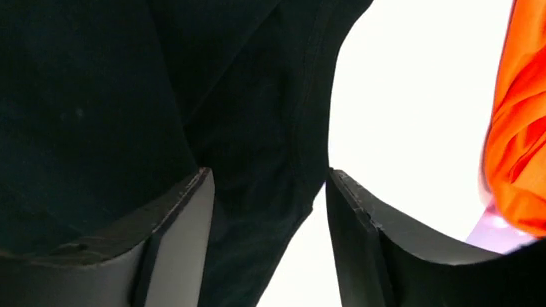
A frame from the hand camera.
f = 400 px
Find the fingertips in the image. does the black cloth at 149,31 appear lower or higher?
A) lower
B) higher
B
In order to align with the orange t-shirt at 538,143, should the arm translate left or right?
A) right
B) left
A
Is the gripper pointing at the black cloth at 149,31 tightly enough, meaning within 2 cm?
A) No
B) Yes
A
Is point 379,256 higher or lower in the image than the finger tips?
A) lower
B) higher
A
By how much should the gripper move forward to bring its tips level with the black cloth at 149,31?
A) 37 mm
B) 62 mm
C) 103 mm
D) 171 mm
B
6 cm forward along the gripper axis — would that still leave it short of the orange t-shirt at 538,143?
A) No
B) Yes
B
